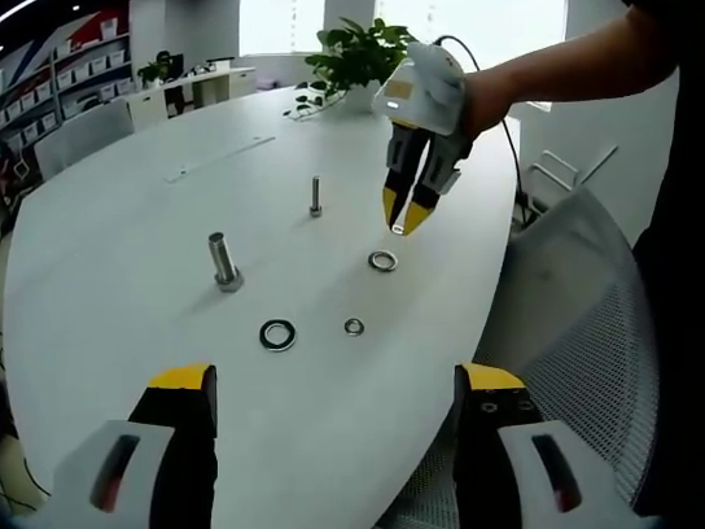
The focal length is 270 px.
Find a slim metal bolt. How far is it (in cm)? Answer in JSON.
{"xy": [230, 279], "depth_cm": 27.8}
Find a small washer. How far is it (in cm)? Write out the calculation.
Location: (270, 324)
Endpoints: (259, 335), (296, 335)
Span in pixels = 296 - 259 = 37 px
Actual span ≈ 3.5 cm
Distance from the camera = focal length · actual span / span in pixels = 270 · 3.5 / 37 = 25.5 cm
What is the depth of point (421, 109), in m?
0.18
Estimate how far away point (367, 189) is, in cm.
45.6
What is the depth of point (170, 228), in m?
0.36
